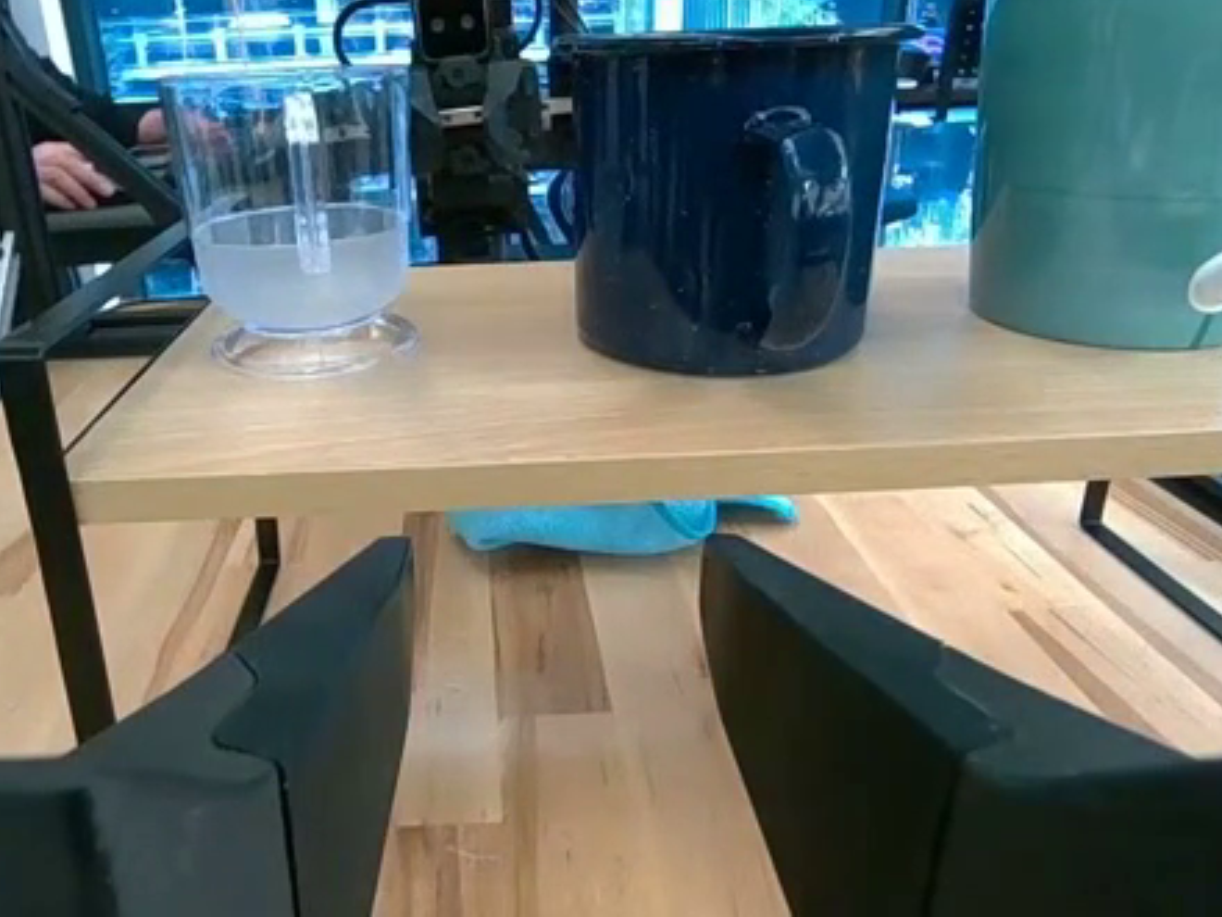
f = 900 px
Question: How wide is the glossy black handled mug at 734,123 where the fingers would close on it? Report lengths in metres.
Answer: That'd be about 0.08 meters.

